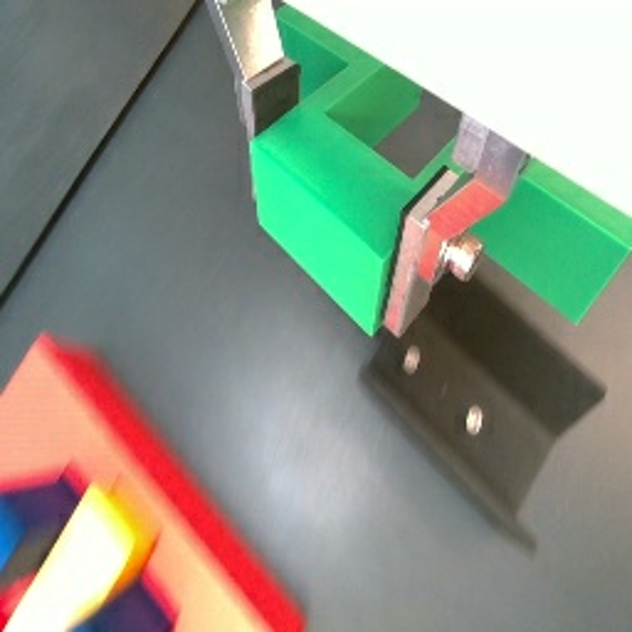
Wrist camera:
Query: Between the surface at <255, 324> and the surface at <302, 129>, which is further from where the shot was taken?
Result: surface at <255, 324>
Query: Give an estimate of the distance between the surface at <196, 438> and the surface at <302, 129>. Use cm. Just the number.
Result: 20.6
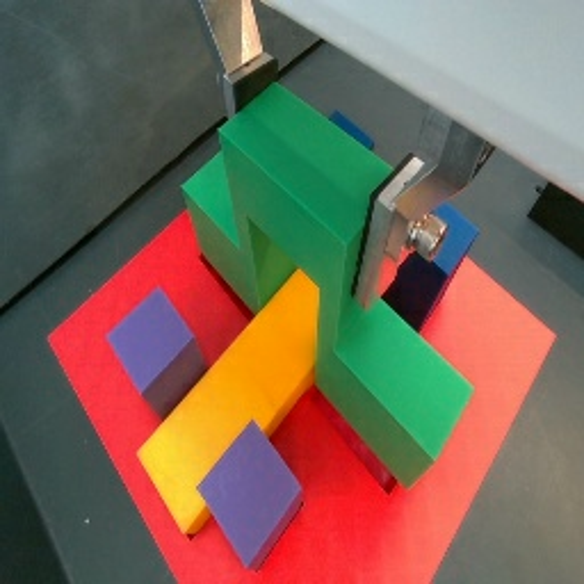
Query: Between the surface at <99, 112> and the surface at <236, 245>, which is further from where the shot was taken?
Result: surface at <99, 112>
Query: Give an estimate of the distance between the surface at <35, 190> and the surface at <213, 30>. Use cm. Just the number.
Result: 24.3
